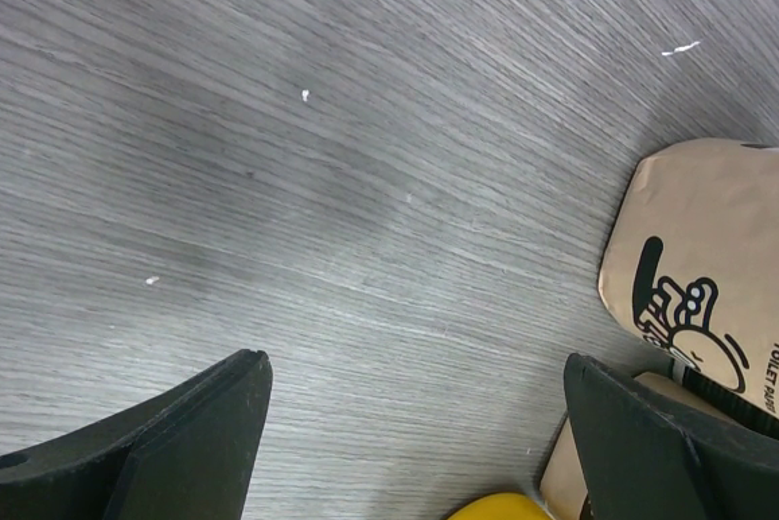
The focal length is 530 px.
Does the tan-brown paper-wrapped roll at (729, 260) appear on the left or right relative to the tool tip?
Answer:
right
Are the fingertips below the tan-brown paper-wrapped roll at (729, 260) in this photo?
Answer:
yes
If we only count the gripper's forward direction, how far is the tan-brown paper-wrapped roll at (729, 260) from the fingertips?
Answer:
5.0 centimeters
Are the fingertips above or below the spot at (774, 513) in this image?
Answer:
above
